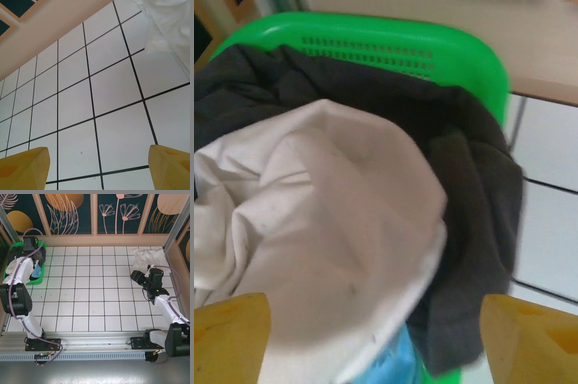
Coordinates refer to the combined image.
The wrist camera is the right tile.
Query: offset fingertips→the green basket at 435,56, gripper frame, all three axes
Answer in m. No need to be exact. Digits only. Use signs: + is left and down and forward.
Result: [-0.05, -0.06, 0.23]
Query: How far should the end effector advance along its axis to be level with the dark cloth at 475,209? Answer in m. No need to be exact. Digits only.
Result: 0.07
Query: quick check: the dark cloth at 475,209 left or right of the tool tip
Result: right
